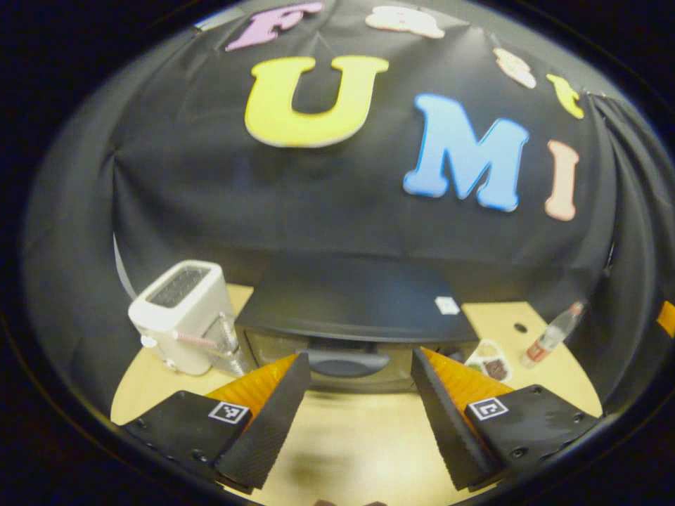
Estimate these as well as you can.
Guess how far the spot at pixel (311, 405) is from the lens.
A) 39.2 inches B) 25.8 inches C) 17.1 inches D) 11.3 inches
D
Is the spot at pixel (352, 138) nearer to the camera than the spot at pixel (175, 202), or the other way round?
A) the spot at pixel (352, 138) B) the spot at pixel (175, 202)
A
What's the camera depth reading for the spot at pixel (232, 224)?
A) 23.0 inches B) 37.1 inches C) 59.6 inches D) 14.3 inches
A
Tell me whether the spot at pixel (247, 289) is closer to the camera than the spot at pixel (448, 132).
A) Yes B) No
B
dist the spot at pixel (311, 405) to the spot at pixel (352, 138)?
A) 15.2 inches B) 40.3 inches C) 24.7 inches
C
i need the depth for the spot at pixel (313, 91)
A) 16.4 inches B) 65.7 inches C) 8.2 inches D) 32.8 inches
A
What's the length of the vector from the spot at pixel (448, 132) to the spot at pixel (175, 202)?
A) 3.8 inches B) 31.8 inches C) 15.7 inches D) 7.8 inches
B
